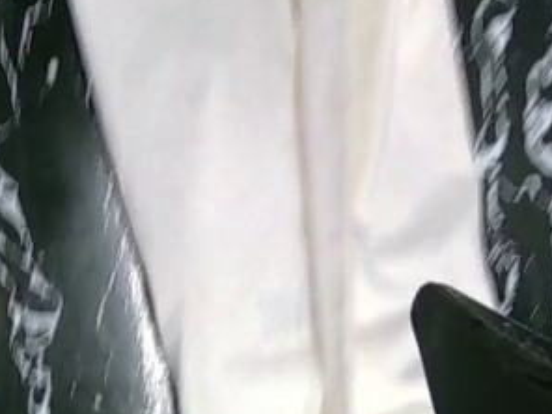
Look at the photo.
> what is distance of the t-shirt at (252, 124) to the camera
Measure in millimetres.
396 millimetres, roughly.
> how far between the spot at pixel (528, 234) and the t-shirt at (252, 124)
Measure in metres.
Straight line: 0.200 metres.
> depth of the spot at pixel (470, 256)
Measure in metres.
Its depth is about 0.452 metres.
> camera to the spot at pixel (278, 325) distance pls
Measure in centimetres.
Looks like 41.3 centimetres.
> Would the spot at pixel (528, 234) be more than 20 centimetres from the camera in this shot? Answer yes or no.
yes
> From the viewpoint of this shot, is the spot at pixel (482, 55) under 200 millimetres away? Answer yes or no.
no
